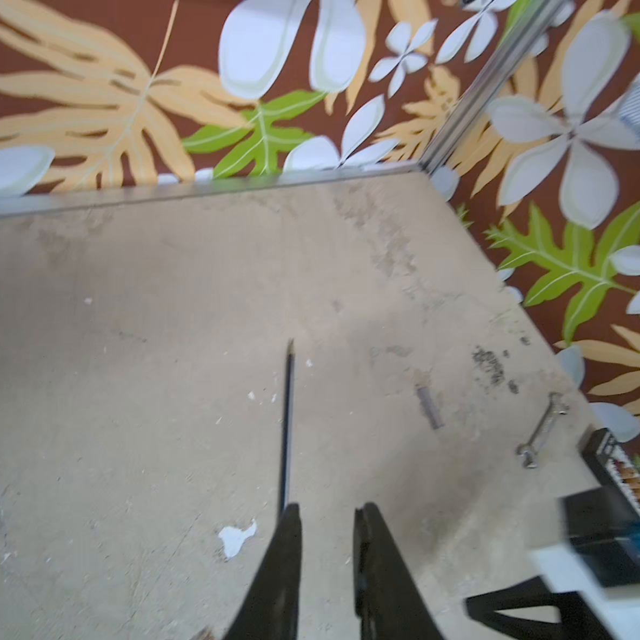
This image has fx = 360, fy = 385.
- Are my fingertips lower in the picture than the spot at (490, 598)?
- No.
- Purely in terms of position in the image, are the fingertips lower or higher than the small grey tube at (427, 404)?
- The fingertips are lower in the image.
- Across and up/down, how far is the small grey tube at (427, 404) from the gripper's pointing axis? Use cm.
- You'd move 11.7 cm right and 19.0 cm down.
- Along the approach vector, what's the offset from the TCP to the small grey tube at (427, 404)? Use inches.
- 11.1 in.
